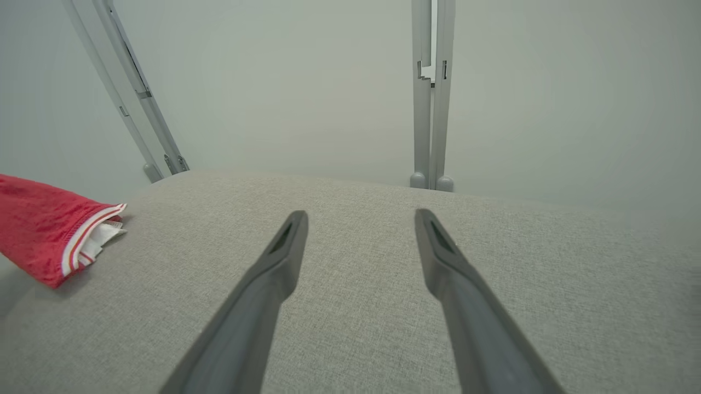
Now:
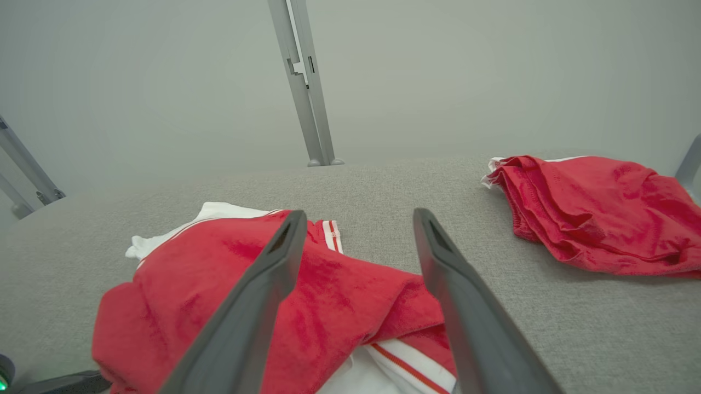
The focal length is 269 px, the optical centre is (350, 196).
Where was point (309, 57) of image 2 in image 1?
[443, 61]
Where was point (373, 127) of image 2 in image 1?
[502, 149]
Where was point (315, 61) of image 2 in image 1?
[449, 66]
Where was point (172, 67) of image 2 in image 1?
[297, 59]
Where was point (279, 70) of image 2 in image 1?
[406, 73]
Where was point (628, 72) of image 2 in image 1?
out of view
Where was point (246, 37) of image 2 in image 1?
[377, 34]
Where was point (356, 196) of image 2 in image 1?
[506, 256]
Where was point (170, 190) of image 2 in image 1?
[281, 189]
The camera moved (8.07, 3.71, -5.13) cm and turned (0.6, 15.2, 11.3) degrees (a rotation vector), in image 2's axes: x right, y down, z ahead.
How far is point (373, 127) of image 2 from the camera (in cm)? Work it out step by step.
Same point in image 1: (502, 149)
Lens distortion: small
With the camera's turn undone = (502, 149) rotated by (-0.6, -15.2, -11.3) degrees = (408, 137)
Disparity in x = 408 − 373 = 35 px
Pixels from centre = 408 − 350 = 58 px
Depth = (focal length × move right − pixels from centre × move ahead) ÷ disparity = (269 × 8.07 − 58 × (-5.13)) ÷ 35 = (2170.83 − (-297.54)) ÷ 35 = 2468.37 ÷ 35 = 70.5 cm
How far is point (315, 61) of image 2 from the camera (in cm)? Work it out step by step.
Same point in image 1: (449, 66)
Lens distortion: small
With the camera's turn undone = (449, 66) rotated by (-0.6, -15.2, -11.3) degrees = (349, 66)
Disparity in x = 349 − 315 = 34 px
Pixels from centre = 349 − 350 = -1 px
Depth = (focal length × move right − pixels from centre × move ahead) ÷ disparity = (269 × 8.07 − (-1) × (-5.13)) ÷ 34 = (2170.83 − 5.13) ÷ 34 = 2165.7 ÷ 34 = 63.7 cm
